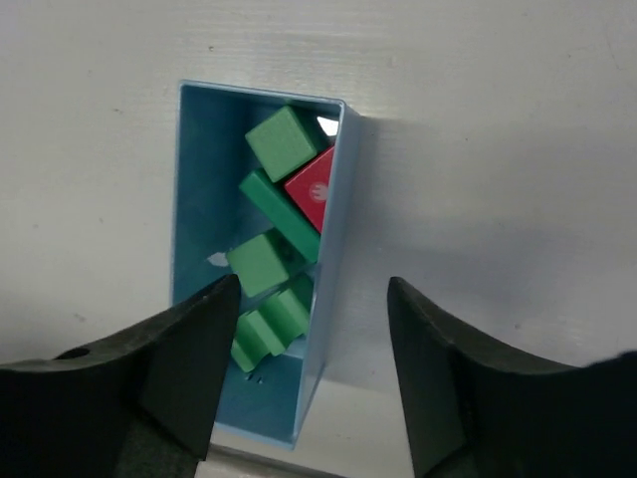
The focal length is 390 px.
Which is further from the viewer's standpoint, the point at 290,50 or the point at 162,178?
the point at 162,178

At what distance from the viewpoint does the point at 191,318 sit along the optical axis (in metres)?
0.102

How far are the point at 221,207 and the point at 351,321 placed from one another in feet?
0.352

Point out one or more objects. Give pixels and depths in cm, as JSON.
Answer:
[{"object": "light blue tray", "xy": [204, 169], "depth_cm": 19.8}]

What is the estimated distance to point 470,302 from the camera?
23.2 cm

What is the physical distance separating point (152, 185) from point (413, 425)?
0.224 meters

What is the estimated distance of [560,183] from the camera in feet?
0.685

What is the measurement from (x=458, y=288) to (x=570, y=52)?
13.7cm

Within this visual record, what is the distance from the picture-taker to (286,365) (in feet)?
0.835

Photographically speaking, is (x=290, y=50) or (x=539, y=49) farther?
(x=290, y=50)

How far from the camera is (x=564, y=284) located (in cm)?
21.9

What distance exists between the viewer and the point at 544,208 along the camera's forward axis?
8.38 inches

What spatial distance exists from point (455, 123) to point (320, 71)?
8.1 centimetres

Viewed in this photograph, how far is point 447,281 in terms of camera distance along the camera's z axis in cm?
23.2

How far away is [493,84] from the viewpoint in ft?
0.673

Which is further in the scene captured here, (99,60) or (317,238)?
(99,60)

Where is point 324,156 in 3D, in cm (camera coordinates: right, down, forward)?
(-0.1, -4.0, 19.9)

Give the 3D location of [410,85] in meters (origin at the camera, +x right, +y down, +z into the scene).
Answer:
(0.046, -0.083, 0.214)
